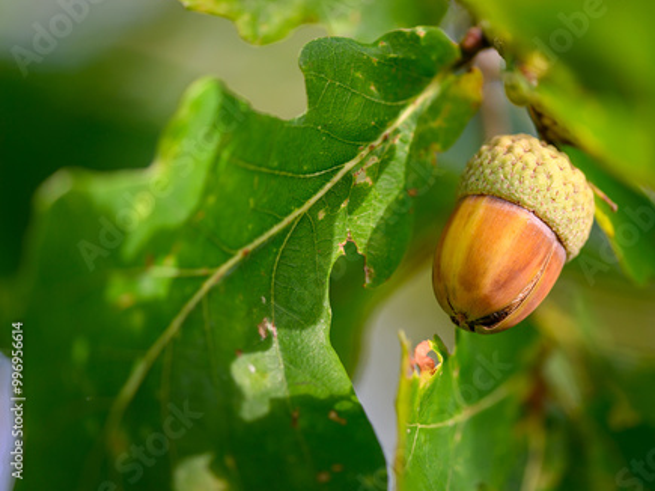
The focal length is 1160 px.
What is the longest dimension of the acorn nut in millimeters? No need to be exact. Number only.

25

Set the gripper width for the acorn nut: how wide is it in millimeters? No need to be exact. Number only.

16

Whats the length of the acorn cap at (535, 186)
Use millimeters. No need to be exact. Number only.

17

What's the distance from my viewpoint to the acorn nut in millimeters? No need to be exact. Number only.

143

